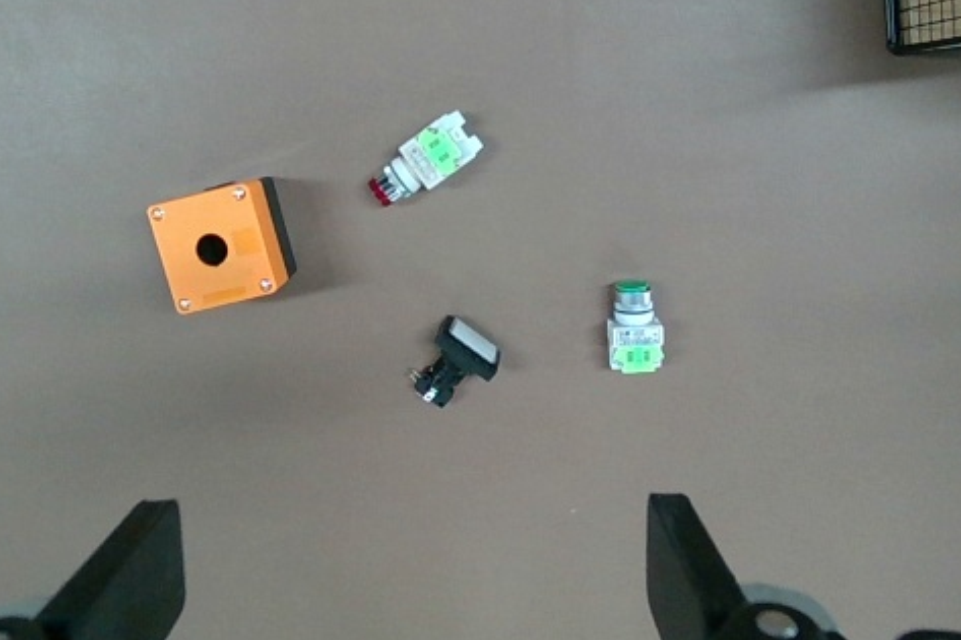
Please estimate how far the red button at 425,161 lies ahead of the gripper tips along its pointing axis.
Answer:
Approximately 0.40m
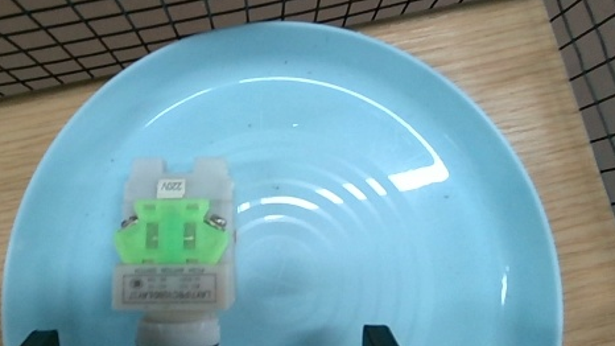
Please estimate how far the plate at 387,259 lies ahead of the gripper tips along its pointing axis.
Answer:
Approximately 0.03m
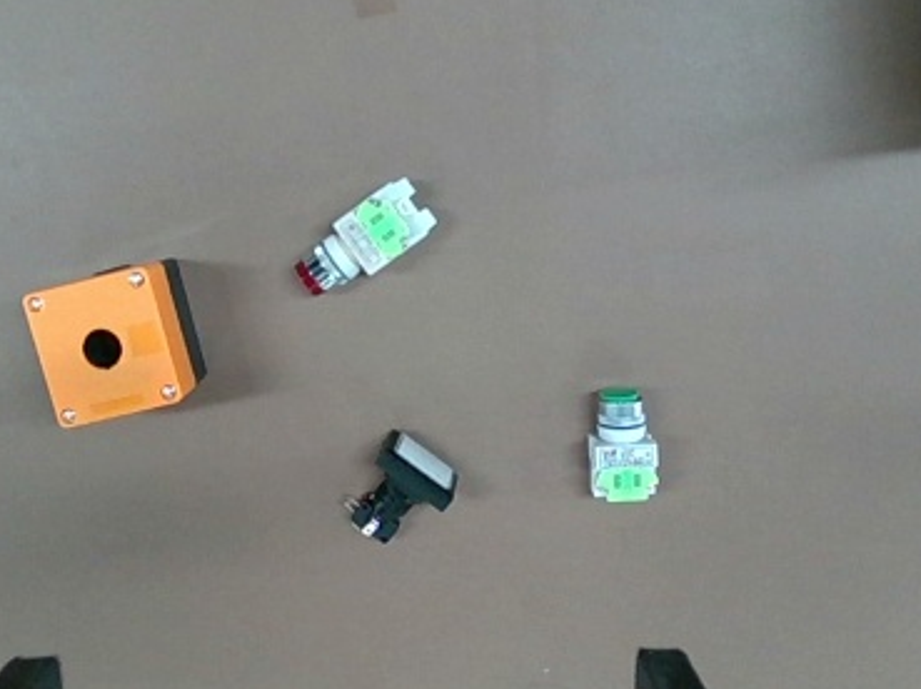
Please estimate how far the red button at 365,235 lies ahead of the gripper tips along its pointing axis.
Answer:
Approximately 0.40m
